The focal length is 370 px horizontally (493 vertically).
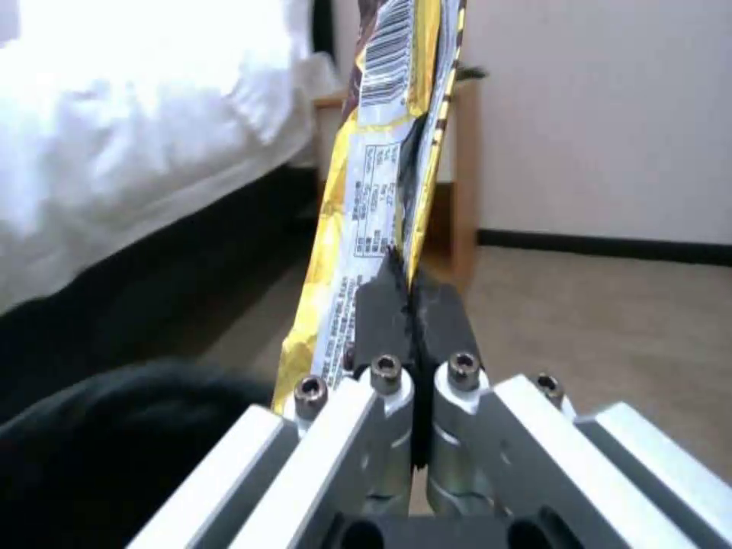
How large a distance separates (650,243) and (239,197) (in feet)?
3.88

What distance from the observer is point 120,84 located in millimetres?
574

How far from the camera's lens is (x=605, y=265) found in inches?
44.47

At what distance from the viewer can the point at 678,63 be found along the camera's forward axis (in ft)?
3.17

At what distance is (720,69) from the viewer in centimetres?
93.8

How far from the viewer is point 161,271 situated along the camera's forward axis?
693 mm

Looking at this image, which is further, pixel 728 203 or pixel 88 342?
pixel 728 203

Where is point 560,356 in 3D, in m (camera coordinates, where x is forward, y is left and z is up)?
(0.842, -0.444, -0.138)

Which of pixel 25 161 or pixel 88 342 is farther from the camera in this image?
pixel 88 342

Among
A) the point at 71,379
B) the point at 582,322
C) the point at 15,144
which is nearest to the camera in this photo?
the point at 15,144

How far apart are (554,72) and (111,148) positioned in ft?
3.67

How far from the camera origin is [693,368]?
2.546 ft

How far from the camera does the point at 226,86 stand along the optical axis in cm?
74.9

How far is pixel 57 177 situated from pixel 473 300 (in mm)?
921

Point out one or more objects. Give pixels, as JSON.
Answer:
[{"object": "wrapper", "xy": [366, 191]}]

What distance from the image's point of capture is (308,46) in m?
1.11

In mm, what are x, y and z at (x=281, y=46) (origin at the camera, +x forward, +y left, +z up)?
(785, 181, 368)

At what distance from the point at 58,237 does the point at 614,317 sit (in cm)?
113.6
